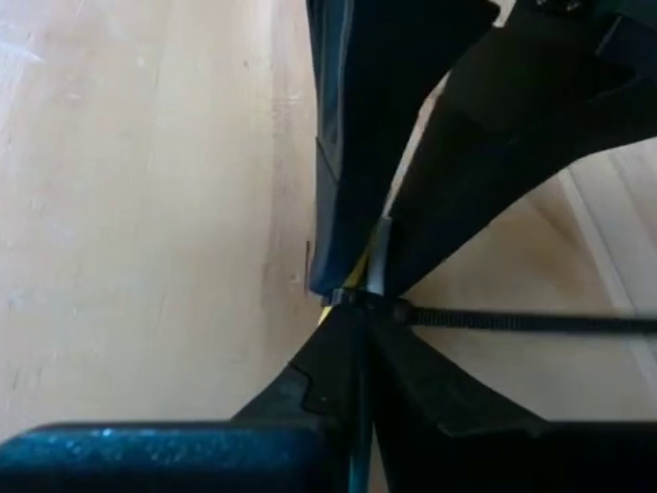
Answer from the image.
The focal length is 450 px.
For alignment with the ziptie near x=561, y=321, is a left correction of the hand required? No
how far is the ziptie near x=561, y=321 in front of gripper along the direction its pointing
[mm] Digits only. 14
